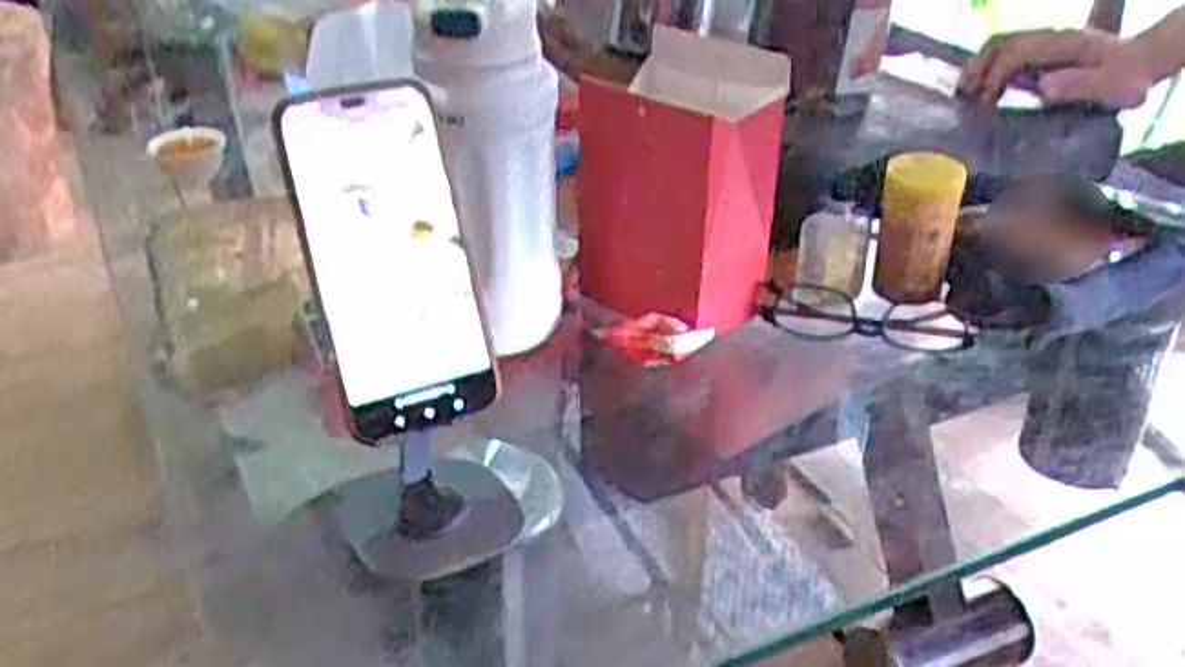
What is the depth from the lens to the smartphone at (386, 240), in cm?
53.1
